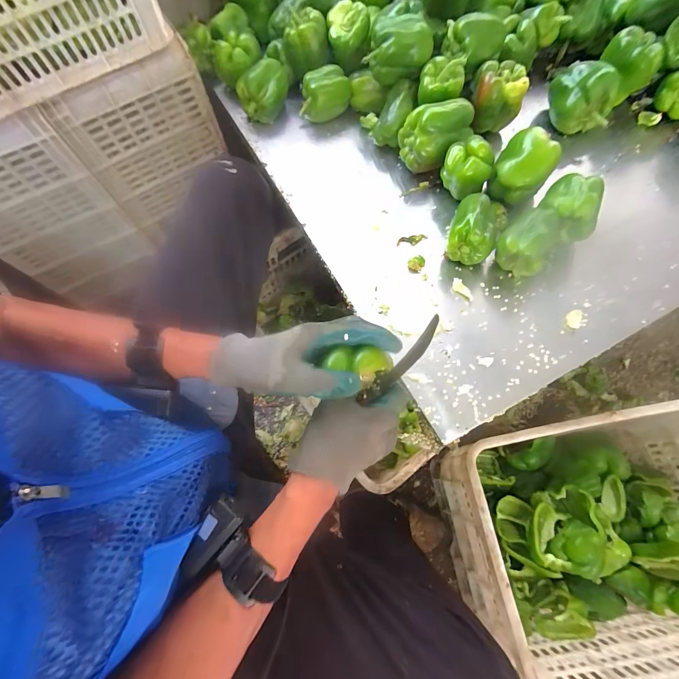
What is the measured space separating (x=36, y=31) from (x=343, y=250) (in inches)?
22.02

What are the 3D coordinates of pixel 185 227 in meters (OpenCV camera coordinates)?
(-0.231, -0.164, 0.488)

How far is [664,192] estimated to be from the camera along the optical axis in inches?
23.68

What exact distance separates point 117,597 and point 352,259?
500 millimetres

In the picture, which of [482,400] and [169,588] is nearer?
[169,588]

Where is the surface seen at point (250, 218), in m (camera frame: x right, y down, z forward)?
(-0.139, -0.183, 0.508)

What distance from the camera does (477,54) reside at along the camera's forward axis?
610mm

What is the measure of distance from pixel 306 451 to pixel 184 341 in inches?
6.95

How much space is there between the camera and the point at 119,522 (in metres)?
0.25

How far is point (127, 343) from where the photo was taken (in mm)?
333

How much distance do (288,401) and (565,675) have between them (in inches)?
26.95

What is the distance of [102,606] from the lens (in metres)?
0.21

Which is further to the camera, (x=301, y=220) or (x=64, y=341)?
(x=301, y=220)

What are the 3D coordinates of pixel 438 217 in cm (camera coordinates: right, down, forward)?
(17.4, -21.4, 59.4)

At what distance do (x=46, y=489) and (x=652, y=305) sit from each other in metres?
0.74

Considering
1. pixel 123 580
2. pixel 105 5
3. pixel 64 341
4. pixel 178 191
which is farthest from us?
pixel 178 191

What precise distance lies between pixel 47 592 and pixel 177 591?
0.13 metres

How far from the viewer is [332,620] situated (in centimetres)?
32.4

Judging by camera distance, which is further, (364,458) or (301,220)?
(301,220)

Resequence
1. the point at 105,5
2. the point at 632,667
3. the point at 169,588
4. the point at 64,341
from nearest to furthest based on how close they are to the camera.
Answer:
the point at 169,588
the point at 64,341
the point at 632,667
the point at 105,5

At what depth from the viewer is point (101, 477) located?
0.861 feet

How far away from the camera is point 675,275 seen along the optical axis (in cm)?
52.2

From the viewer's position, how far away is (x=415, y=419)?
22.26 inches
